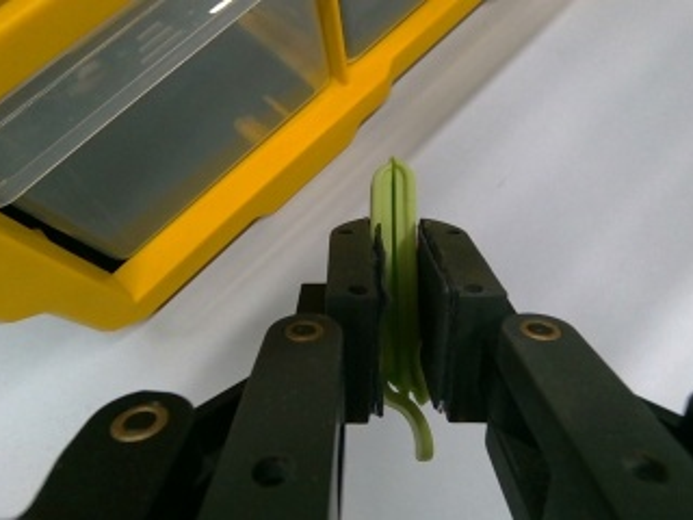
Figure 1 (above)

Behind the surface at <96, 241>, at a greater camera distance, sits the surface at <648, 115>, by 46 mm.
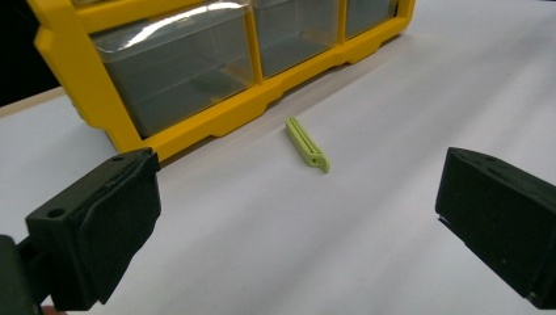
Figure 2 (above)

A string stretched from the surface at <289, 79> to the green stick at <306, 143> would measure 89 mm.
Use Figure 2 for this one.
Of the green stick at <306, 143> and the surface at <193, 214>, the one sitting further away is the green stick at <306, 143>.
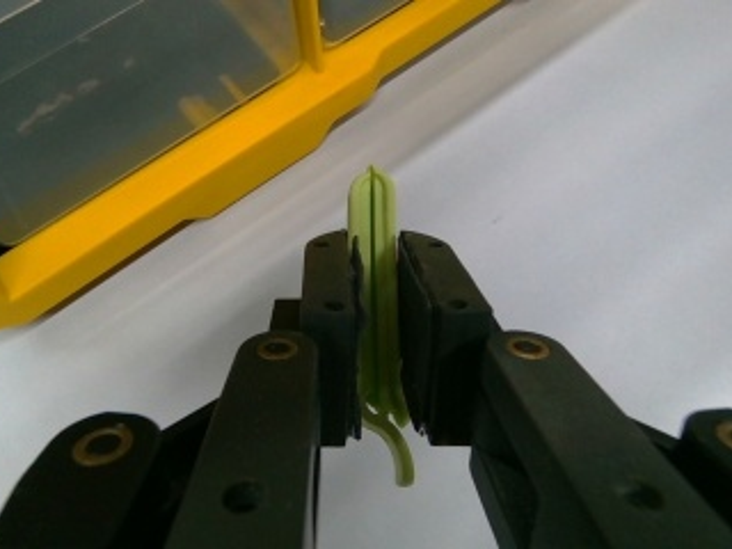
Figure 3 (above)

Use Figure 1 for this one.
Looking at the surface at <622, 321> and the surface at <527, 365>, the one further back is the surface at <622, 321>.
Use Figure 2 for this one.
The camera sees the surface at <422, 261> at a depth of 152 mm.
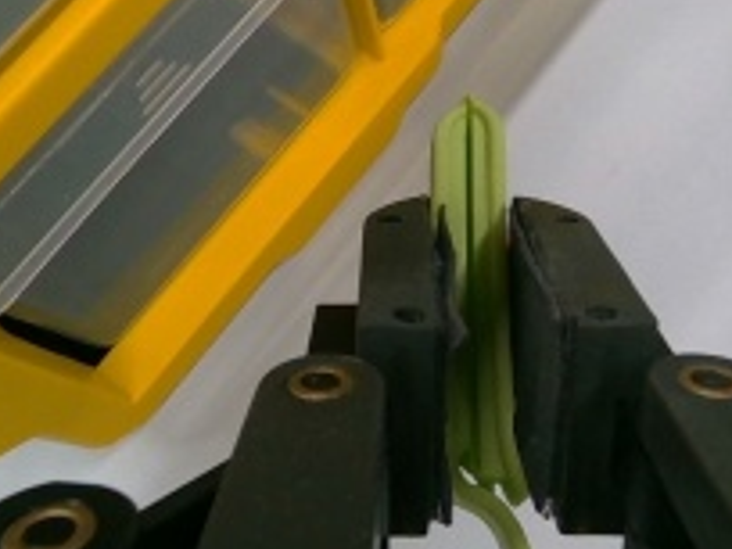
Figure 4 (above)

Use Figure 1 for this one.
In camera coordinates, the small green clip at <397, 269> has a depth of 107 mm.
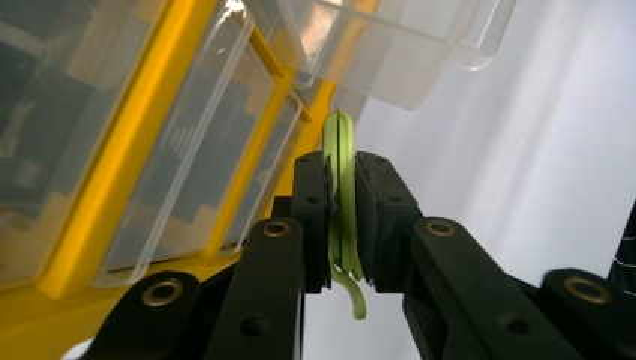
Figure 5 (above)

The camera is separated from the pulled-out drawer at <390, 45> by 122 mm.
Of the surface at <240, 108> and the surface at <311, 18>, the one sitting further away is the surface at <240, 108>.
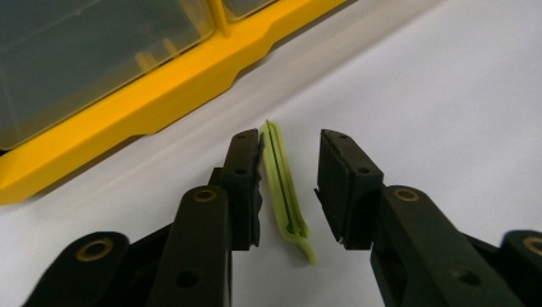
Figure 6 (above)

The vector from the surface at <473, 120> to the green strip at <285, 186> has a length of 99 mm.
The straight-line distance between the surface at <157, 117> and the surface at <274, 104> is 59 mm.
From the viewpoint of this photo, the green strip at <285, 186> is 121 mm away.
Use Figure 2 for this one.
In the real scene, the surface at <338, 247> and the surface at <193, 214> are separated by 96 mm, point to point.
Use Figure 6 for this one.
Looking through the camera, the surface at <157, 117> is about 136 mm away.
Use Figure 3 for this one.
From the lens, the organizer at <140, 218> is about 146 mm away.
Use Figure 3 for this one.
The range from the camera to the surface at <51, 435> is 141 mm.
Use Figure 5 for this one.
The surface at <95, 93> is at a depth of 103 mm.
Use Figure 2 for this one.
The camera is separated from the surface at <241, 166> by 222 mm.
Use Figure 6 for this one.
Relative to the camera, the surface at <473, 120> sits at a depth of 135 mm.
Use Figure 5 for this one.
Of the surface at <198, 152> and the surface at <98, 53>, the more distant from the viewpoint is the surface at <198, 152>.
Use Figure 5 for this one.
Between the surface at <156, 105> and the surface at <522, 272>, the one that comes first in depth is the surface at <156, 105>.
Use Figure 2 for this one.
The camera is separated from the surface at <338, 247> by 162 mm.
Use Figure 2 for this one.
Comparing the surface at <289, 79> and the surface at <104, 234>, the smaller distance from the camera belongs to the surface at <104, 234>.
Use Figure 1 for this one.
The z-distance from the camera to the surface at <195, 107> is 151 mm.
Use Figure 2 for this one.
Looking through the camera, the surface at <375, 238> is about 165 mm away.
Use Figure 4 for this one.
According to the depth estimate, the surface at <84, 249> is 178 mm from the camera.
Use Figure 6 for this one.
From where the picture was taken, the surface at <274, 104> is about 146 mm away.
